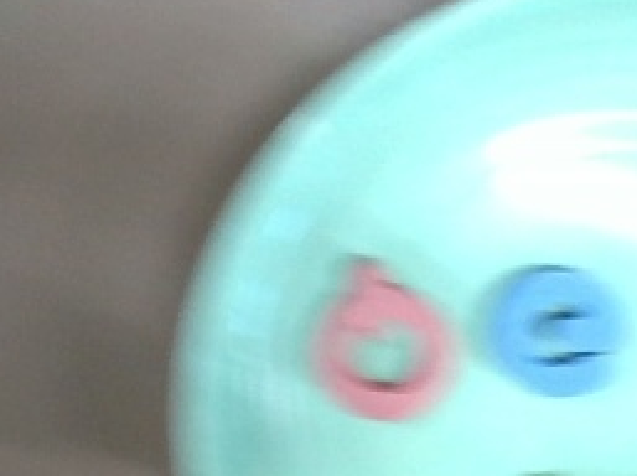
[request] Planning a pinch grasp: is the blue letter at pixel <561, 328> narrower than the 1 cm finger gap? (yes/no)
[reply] no
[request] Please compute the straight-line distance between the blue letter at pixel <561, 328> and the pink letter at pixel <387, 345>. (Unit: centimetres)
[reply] 4.1 cm
